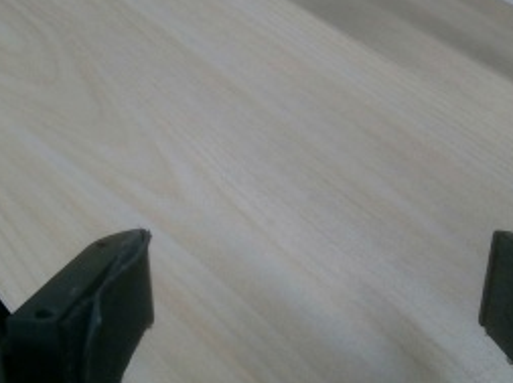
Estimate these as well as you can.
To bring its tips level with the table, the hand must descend 26 mm.
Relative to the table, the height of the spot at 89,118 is 0 mm.
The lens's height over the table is 131 mm.
